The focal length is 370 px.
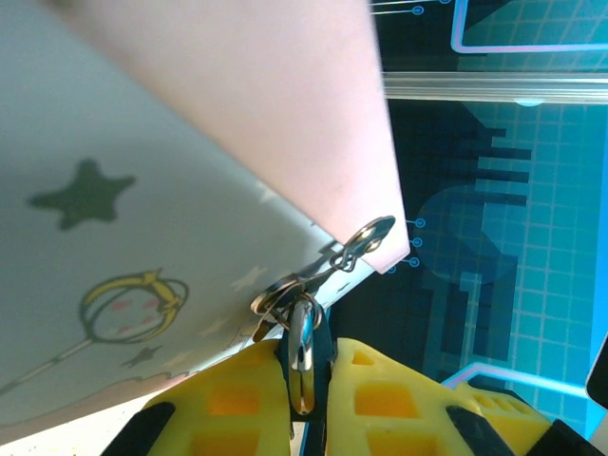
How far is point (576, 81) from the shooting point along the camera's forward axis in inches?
24.74

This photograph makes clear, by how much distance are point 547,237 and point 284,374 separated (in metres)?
0.684

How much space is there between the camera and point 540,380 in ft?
1.879

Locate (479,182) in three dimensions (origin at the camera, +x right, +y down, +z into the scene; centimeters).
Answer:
(32.0, -8.1, 67.2)

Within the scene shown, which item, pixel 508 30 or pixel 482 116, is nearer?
pixel 508 30

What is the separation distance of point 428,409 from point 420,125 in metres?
0.740

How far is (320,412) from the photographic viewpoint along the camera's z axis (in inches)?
2.84

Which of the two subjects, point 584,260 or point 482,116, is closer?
point 584,260

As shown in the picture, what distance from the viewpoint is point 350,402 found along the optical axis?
0.063 meters

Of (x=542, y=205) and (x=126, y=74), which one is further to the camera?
(x=542, y=205)

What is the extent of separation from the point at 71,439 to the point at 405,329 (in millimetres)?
563

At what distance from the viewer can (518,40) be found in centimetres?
58.9

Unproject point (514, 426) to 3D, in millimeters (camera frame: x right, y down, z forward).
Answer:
(99, 93, 172)

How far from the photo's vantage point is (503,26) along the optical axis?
1.866 ft

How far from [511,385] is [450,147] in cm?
42.4

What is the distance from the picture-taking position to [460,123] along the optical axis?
708mm

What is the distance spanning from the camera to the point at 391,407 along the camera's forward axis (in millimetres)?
69
